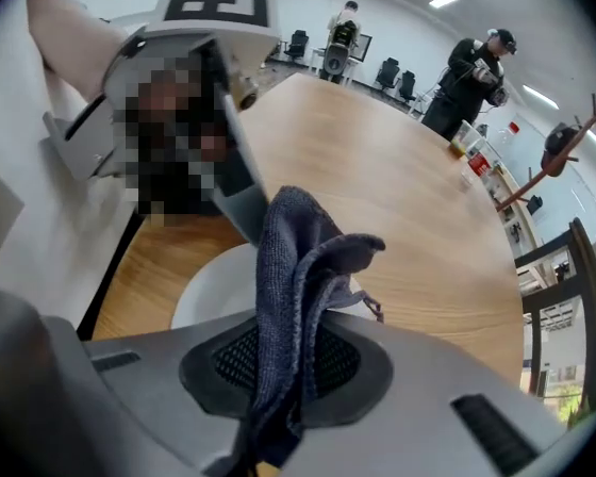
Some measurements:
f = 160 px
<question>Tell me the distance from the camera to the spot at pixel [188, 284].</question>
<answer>4.2 inches</answer>
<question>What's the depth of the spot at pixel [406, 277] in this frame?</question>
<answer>6.3 inches</answer>
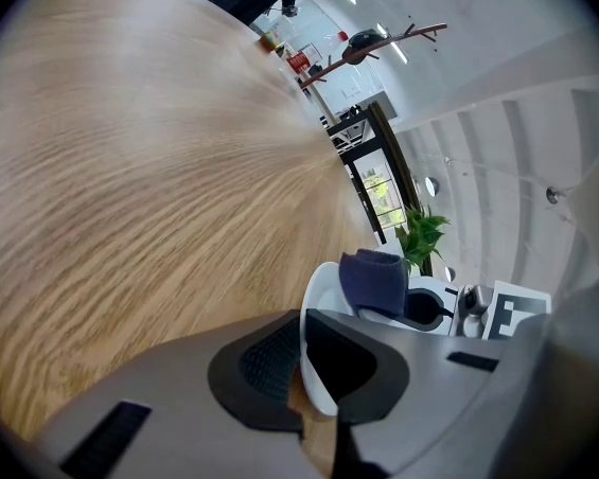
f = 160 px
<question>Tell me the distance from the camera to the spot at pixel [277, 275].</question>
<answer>4.6 inches</answer>
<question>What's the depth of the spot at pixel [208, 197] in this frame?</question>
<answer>3.3 inches</answer>
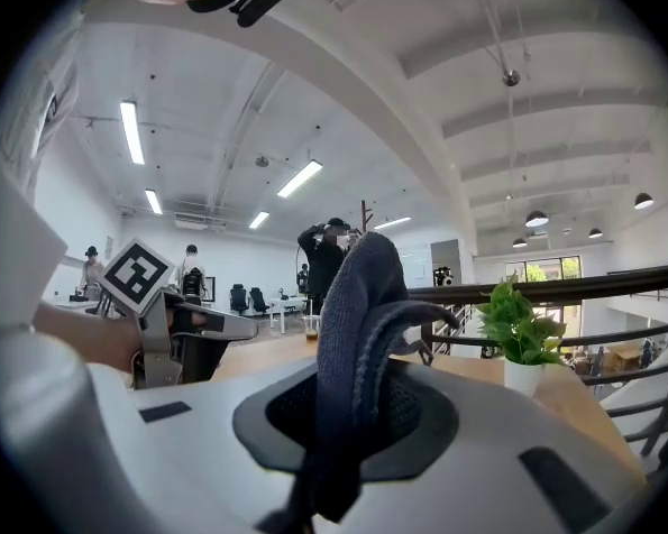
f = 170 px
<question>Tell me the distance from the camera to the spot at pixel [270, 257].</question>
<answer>239.9 inches</answer>
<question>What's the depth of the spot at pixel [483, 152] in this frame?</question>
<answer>95.8 inches</answer>
